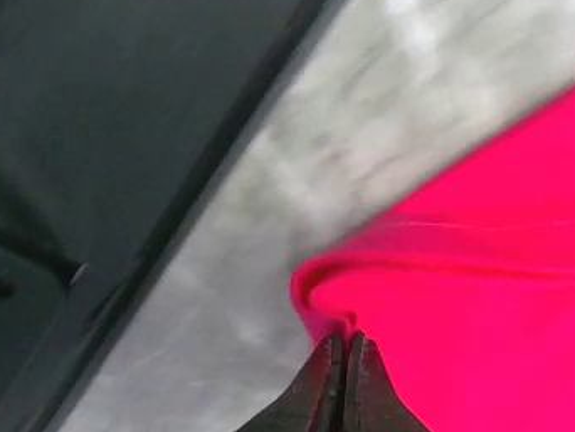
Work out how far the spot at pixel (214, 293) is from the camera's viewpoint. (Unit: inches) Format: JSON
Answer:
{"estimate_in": 7.2}
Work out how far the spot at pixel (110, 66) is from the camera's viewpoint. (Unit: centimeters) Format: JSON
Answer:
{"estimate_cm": 15.2}
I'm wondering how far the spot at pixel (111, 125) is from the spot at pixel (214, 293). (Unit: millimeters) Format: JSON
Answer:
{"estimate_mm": 52}
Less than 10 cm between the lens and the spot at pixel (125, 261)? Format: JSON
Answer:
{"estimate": false}
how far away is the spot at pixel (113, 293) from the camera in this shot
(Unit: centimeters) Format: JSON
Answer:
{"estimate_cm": 17.9}
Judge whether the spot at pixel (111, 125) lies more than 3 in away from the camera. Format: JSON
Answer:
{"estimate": true}
